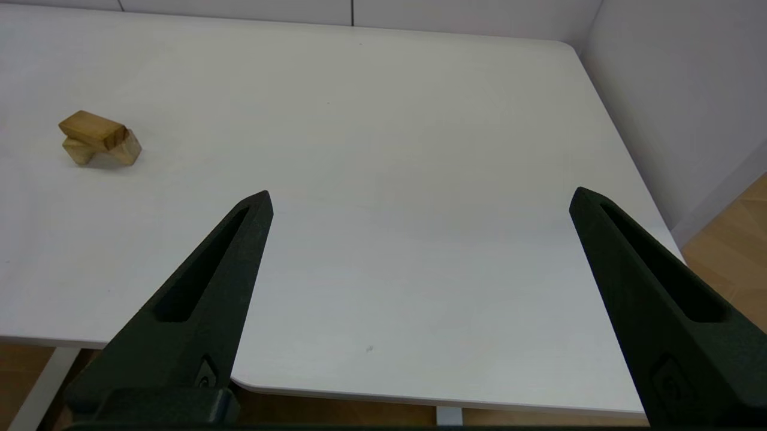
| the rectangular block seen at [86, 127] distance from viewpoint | 40 centimetres |
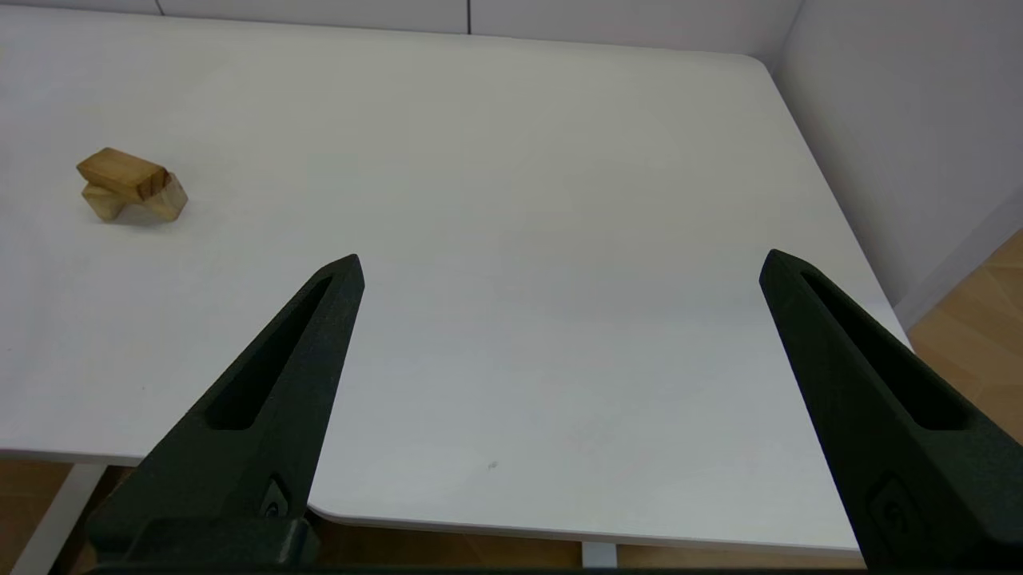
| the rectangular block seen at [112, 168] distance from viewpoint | 40 centimetres |
